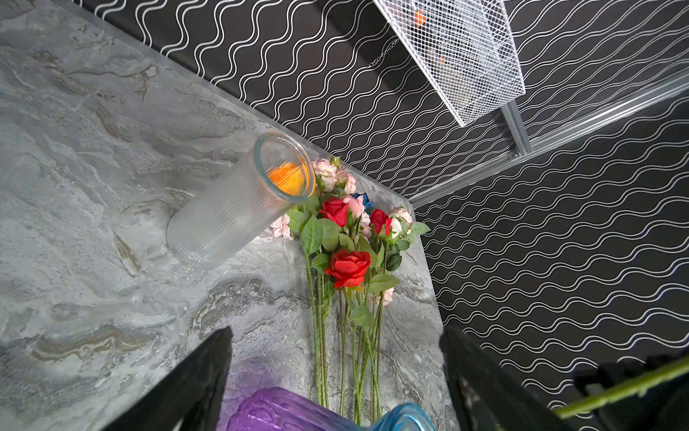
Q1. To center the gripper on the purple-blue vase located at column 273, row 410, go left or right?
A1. left

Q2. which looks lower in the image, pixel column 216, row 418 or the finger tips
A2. pixel column 216, row 418

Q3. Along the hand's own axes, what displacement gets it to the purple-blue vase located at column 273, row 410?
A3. left 6.6 cm / down 20.8 cm / forward 7.4 cm

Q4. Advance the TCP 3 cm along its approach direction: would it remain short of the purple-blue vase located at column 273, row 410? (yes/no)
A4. yes

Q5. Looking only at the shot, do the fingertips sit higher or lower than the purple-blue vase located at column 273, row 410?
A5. higher

